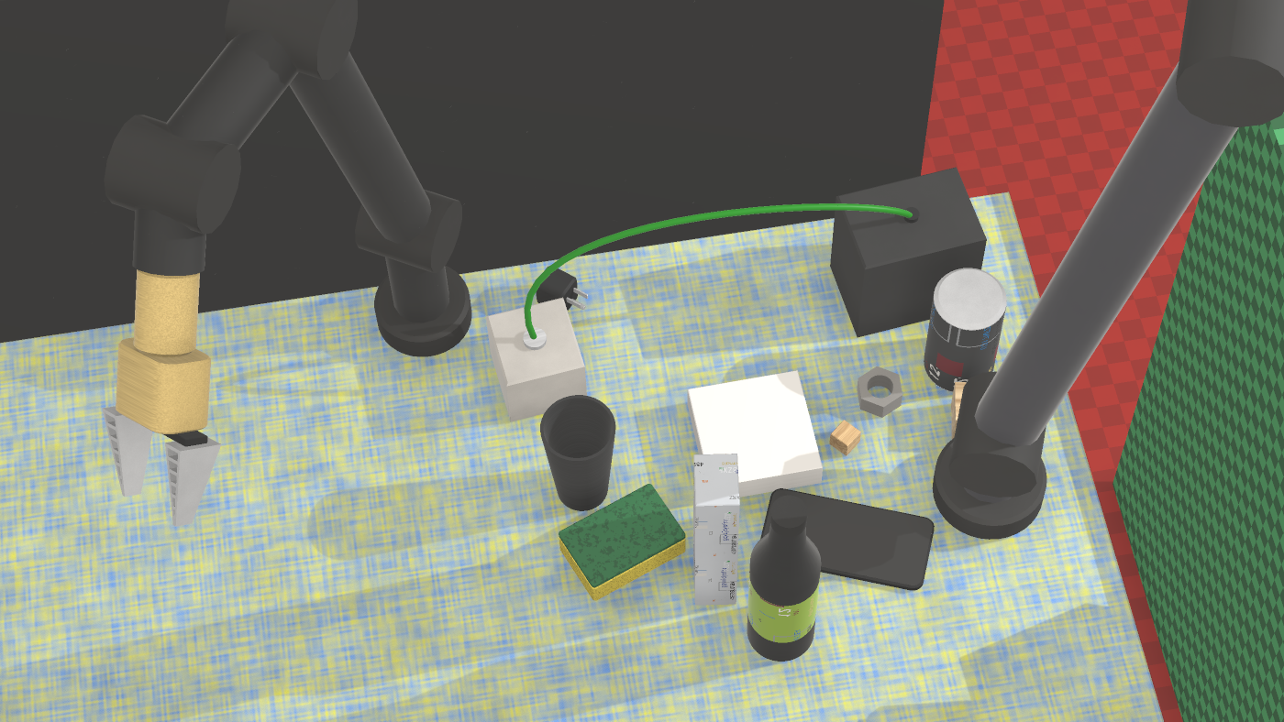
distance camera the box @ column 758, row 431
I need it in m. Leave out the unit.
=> 2.36
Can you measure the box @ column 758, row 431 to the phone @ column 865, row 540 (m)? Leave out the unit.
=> 0.14
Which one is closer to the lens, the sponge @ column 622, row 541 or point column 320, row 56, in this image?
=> point column 320, row 56
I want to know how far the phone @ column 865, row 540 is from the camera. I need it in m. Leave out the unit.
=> 2.33
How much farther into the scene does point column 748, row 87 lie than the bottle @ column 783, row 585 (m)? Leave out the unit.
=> 0.67
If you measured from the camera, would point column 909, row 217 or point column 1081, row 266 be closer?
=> point column 1081, row 266
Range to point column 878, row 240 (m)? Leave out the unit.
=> 2.35
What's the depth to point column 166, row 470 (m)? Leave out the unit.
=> 2.38
